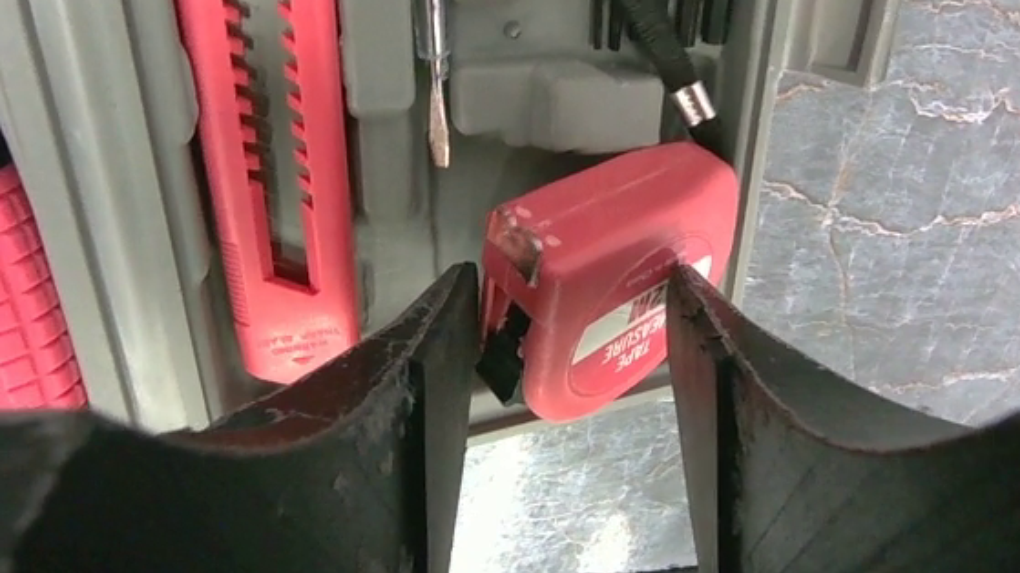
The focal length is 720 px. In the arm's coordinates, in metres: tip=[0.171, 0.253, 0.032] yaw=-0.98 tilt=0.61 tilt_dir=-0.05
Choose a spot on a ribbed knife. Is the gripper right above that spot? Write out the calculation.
Ribbed knife: pixel (238, 33)
Going straight down, the gripper lands at: (570, 284)
Gap right in the image ≈ -0.053 m
Gap up in the image ≈ 0.055 m
Image right, in the arm's axes = (cos(yaw), sin(yaw)) = (cos(-0.98), sin(-0.98)) = (0.557, -0.830)
Image up, in the arm's axes = (-sin(yaw), cos(yaw)) = (0.830, 0.557)
Move = gap right * image right + gap up * image up = -0.053 * (0.557, -0.830) + 0.055 * (0.830, 0.557) = (0.016, 0.075) m
Goal = tip + move = (0.171, 0.253) + (0.016, 0.075) = (0.187, 0.328) m
Length of the move = sqrt(0.016^2 + 0.075^2) = 0.077 m
Lined up (within 0.02 m)? 0.077 >= 0.02, so no
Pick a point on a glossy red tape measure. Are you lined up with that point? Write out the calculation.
Glossy red tape measure: pixel (612, 263)
Going straight down, the gripper lands at: (570, 284)
Gap right in the image ≈ 0.003 m
Gap up in the image ≈ 0.013 m
Image right, in the arm's axes = (cos(yaw), sin(yaw)) = (cos(-0.98), sin(-0.98)) = (0.557, -0.830)
Image up, in the arm's axes = (-sin(yaw), cos(yaw)) = (0.830, 0.557)
Move = gap right * image right + gap up * image up = 0.003 * (0.557, -0.830) + 0.013 * (0.830, 0.557) = (0.012, 0.005) m
Goal = tip + move = (0.171, 0.253) + (0.012, 0.005) = (0.183, 0.258) m
Length of the move = sqrt(0.012^2 + 0.005^2) = 0.013 m
Lined up (within 0.02 m)? 0.013 < 0.02, so yes
